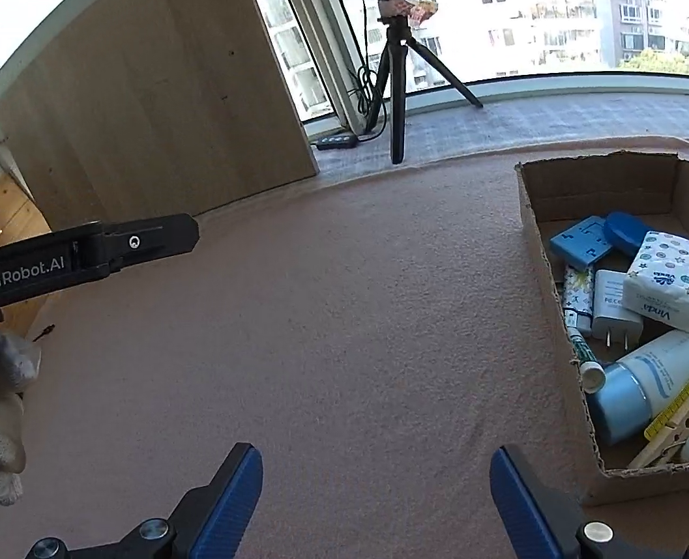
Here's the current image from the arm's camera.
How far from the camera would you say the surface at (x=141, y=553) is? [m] It's 0.058 m away.
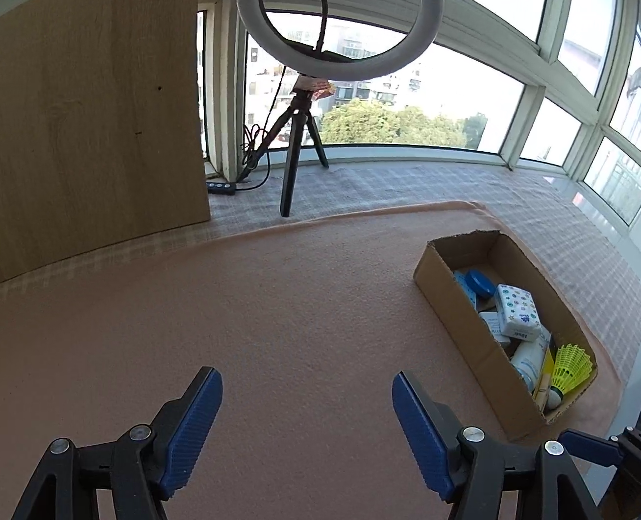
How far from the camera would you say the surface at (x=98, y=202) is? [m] It's 0.330 m away.
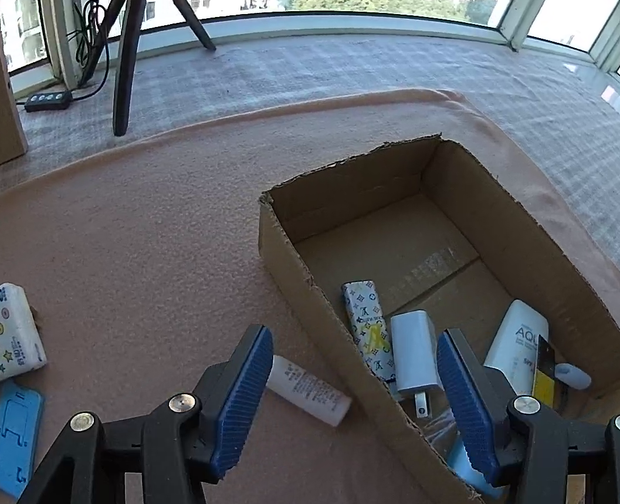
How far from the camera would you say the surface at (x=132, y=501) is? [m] It's 0.154 m away.
